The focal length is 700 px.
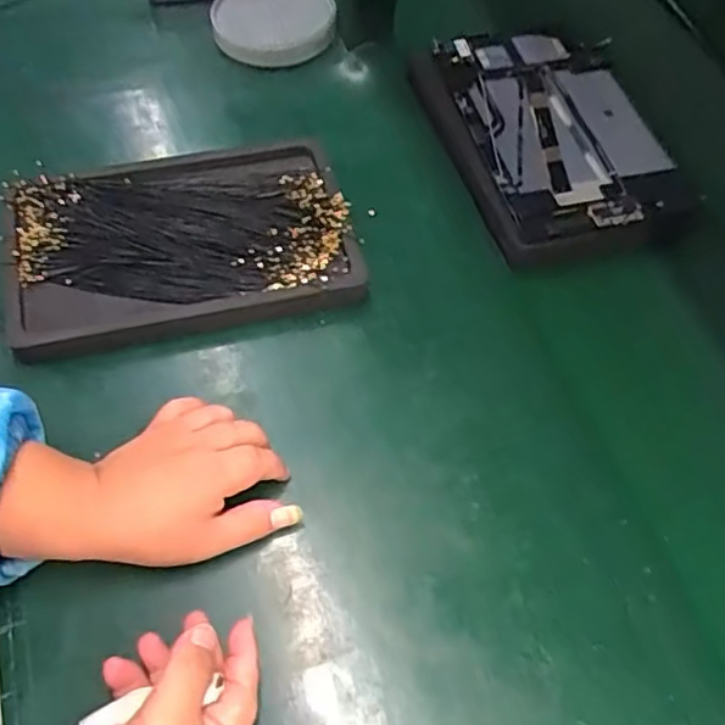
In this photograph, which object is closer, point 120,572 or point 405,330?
point 120,572

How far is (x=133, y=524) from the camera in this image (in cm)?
36.5

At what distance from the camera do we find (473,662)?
1.245 ft

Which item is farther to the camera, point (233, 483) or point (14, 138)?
point (14, 138)

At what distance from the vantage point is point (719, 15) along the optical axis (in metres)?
0.680

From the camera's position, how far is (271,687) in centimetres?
36.1

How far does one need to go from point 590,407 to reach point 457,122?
0.827 ft

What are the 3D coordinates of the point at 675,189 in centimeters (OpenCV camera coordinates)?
(22.8, -12.6, 53.5)

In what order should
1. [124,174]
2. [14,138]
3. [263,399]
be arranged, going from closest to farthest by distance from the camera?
[263,399]
[124,174]
[14,138]

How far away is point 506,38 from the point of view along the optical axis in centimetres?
61.8

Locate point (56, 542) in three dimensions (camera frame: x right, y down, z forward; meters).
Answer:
(-0.163, 0.096, 0.358)

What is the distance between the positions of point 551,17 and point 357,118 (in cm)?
18.7

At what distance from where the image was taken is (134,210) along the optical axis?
1.687 feet

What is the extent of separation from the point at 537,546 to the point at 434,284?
19.8 centimetres

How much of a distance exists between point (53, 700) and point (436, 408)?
0.927ft

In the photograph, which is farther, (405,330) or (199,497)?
(405,330)

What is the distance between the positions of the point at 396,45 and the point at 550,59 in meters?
0.130

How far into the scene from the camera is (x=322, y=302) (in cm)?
48.6

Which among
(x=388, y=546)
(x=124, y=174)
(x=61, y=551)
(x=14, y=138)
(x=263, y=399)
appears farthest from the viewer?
(x=14, y=138)

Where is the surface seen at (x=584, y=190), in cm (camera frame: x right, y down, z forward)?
(16.2, -12.6, 53.3)

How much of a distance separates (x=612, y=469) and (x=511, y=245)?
0.179 metres

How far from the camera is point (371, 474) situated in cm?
43.5

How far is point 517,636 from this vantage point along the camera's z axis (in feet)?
1.272
